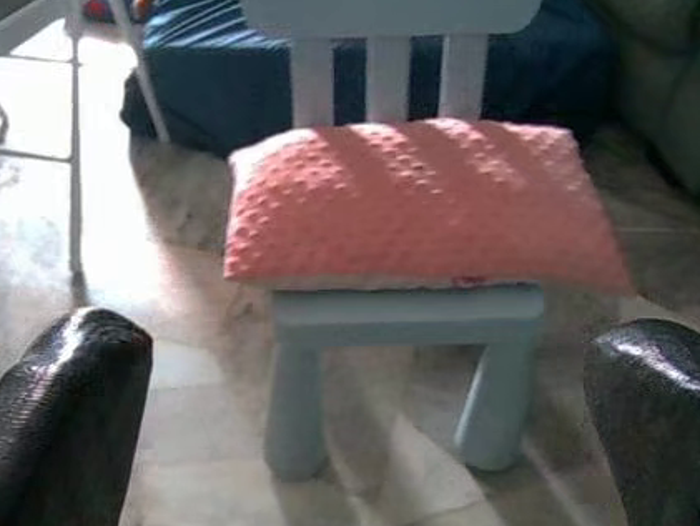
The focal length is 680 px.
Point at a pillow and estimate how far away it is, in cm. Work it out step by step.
Position in the image: (434, 203)
Edge pixels: (232, 202), (601, 207)
Apparent span = sqrt((601 - 232)^2 + (207 - 202)^2) = 369 px
Physical span: about 38.5 cm
Distance from the camera = focal length * physical span / apparent span = 680 * 38.5 / 369 = 70.9 cm
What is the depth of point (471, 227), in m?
0.67
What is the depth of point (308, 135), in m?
0.76
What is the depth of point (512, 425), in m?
0.82
